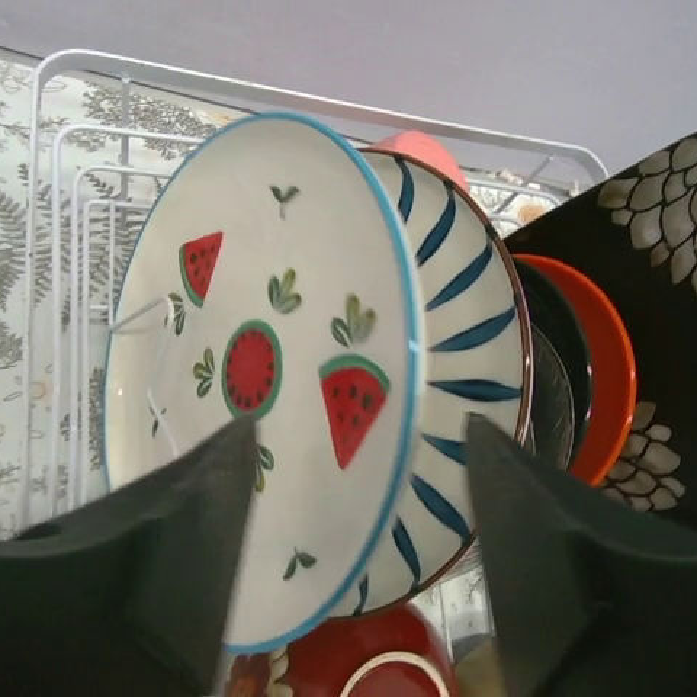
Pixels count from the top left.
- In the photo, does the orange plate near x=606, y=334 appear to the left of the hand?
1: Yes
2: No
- 2
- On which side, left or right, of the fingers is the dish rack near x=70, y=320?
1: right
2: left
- 2
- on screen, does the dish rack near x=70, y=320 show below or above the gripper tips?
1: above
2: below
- 1
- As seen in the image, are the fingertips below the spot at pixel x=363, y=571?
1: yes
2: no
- 2
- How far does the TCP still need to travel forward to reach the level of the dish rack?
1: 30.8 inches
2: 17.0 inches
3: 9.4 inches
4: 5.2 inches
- 4
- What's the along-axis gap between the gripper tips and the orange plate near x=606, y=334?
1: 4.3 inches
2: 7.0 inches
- 1
